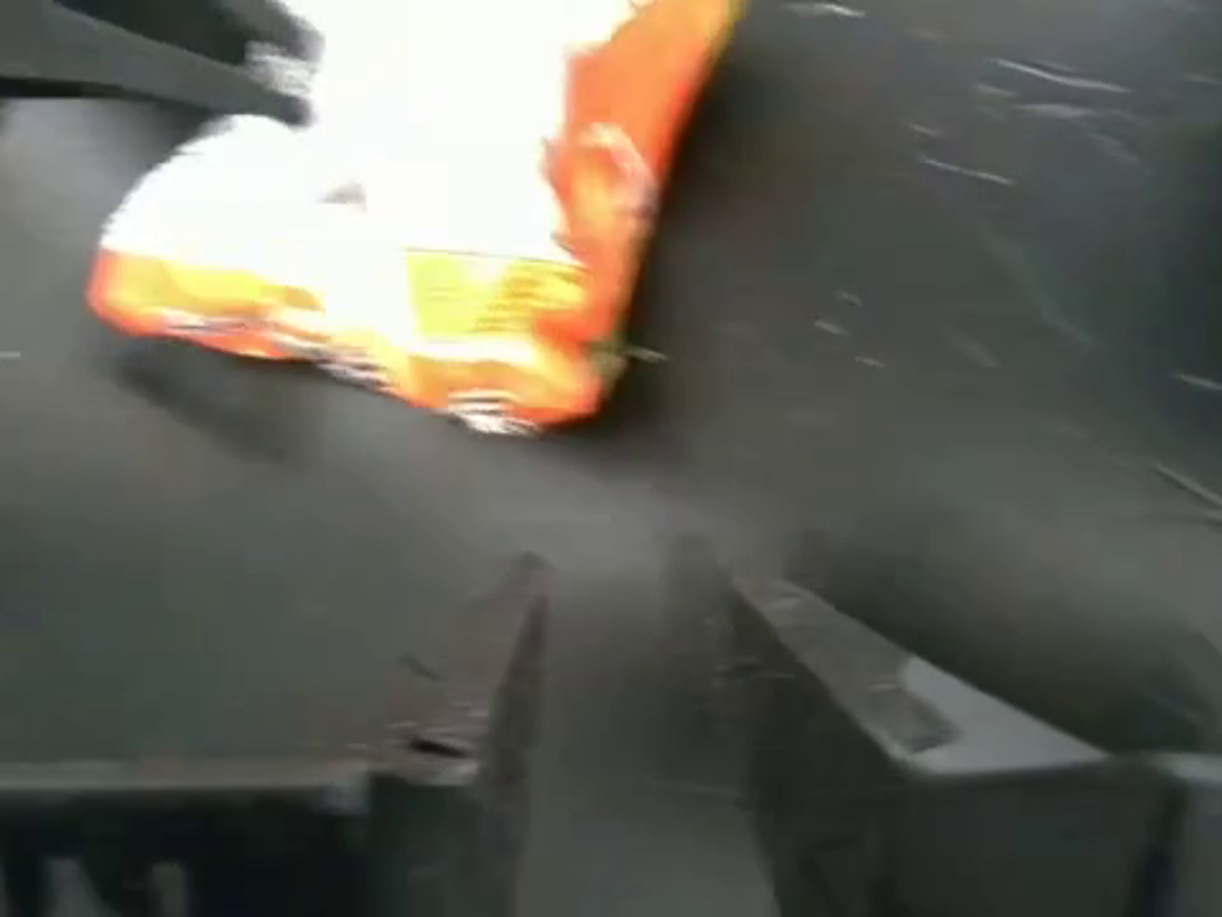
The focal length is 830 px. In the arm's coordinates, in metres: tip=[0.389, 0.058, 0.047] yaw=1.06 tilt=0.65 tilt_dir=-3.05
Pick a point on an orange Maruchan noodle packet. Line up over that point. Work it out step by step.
Orange Maruchan noodle packet: at (398, 243)
Going straight down, the gripper lands at: (720, 596)
Offset right in the picture ≈ -0.045 m
Offset up in the picture ≈ 0.061 m
Picture right, in the arm's axes = (cos(yaw), sin(yaw)) = (cos(1.06), sin(1.06)) = (0.489, 0.872)
Picture up, in the arm's axes = (-sin(yaw), cos(yaw)) = (-0.872, 0.489)
Move = offset right * picture right + offset up * picture up = -0.045 * (0.489, 0.872) + 0.061 * (-0.872, 0.489) = (-0.075, -0.009) m
Target = tip + move = (0.389, 0.058) + (-0.075, -0.009) = (0.314, 0.049) m
Distance to move = sqrt((-0.075)^2 + (-0.009)^2) = 0.076 m
Lined up to begin with (within 0.02 m)? 0.076 >= 0.02, so no
